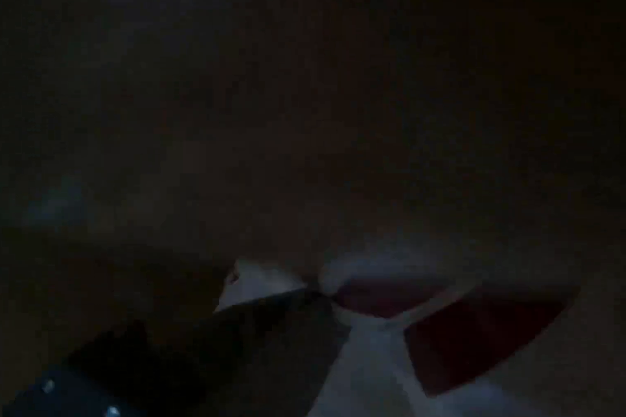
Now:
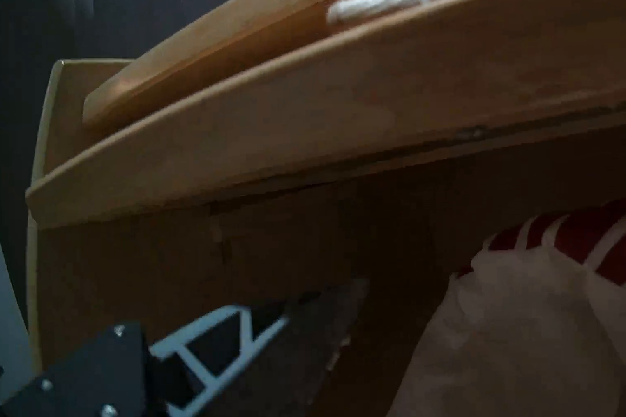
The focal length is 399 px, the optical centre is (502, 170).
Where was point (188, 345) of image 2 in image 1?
on the gripper
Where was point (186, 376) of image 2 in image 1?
on the gripper
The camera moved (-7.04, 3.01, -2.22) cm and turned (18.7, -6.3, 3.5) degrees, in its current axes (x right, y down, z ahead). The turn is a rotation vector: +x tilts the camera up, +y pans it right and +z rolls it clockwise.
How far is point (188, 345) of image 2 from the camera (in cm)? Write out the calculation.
Match in image 1: it moves with the camera, so can't triangulate
Depth by eye ≈ 6.7 cm
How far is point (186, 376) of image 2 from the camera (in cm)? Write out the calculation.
Match in image 1: it moves with the camera, so can't triangulate
Depth by eye ≈ 6.2 cm
